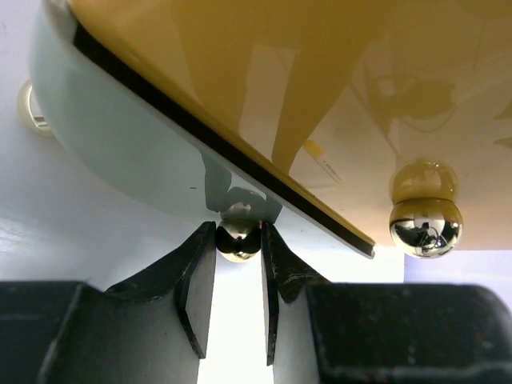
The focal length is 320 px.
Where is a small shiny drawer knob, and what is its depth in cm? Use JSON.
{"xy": [426, 226], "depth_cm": 11.2}
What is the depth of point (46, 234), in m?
0.135
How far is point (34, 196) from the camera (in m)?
0.132
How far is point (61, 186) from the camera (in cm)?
14.1
